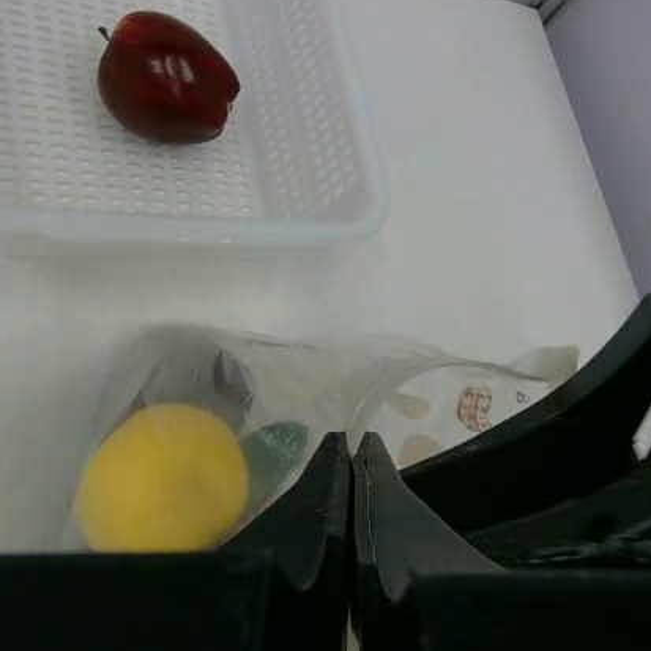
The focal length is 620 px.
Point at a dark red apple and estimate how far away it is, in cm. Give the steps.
Pixel: (167, 84)
Opposite edges: (98, 77), (235, 77)
Size in the image = 235 − 98 = 137 px
Actual size ≈ 8.6 cm
Depth = focal length × actual size / size in the image = 620 × 8.6 / 137 = 38.9 cm
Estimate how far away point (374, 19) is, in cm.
60.5
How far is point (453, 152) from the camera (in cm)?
59.9
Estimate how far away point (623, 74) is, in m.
0.710
